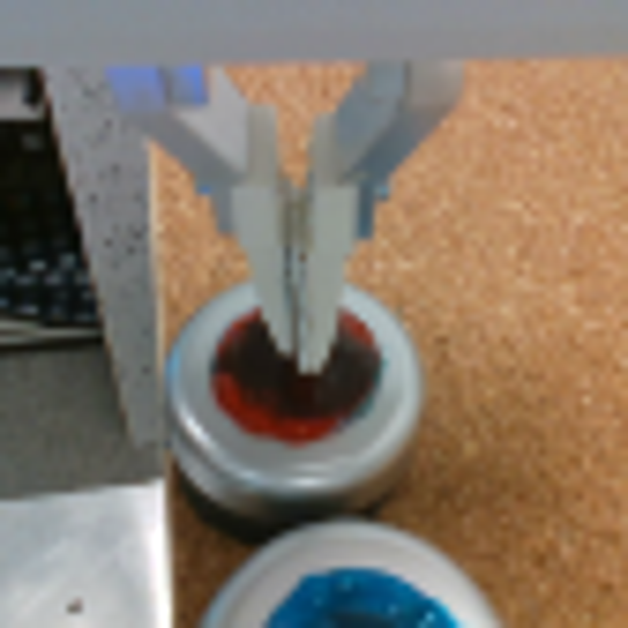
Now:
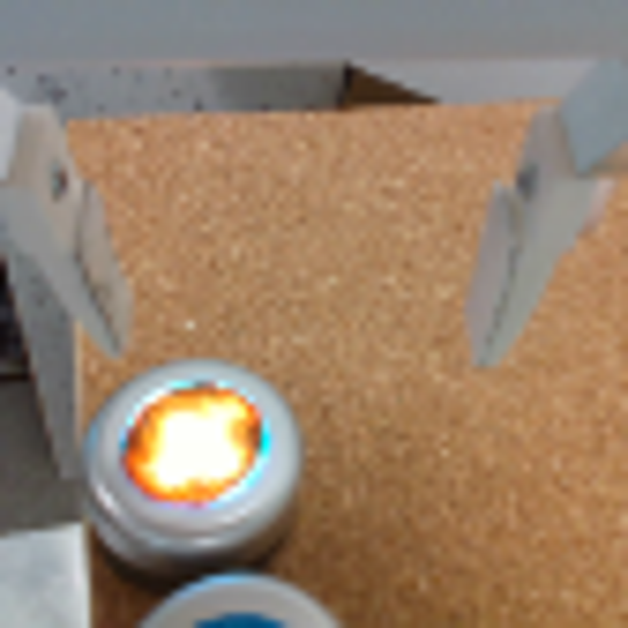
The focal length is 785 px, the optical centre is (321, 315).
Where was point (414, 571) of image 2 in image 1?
[554, 534]
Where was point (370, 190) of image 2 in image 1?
[486, 108]
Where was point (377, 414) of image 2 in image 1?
[502, 352]
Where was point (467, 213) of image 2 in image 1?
[600, 130]
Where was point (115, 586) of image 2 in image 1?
[202, 533]
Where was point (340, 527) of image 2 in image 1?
[462, 478]
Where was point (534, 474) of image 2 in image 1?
out of view
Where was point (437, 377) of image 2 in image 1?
[572, 312]
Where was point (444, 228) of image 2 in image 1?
[575, 146]
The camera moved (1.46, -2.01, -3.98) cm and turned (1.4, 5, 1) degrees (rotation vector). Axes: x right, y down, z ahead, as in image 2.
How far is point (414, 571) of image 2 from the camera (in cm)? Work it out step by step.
In image 1: (554, 534)
Lens distortion: small
With the camera's turn undone = (554, 534) rotated by (-1.4, -5, -1) degrees = (486, 546)
Disparity in x = 486 − 414 = 72 px
Pixels from centre = 486 − 321 = 165 px
Depth = (focal length × move right − pixels from centre × move ahead) / disparity = (785 × 1.46 − 165 × (-3.98)) / 72 = (1146.1 − (-656.7)) / 72 = 1802.8 / 72 = 25.0 cm
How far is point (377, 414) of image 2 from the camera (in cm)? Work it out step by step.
In image 1: (502, 352)
Lens distortion: small
With the camera's turn undone = (502, 352) rotated by (-1.4, -5, -1) degrees = (432, 368)
Disparity in x = 432 − 377 = 55 px
Pixels from centre = 432 − 321 = 111 px
Depth = (focal length × move right − pixels from centre × move ahead) / disparity = (785 × 1.46 − 111 × (-3.98)) / 55 = (1146.1 − (-441.78)) / 55 = 1587.88 / 55 = 28.9 cm
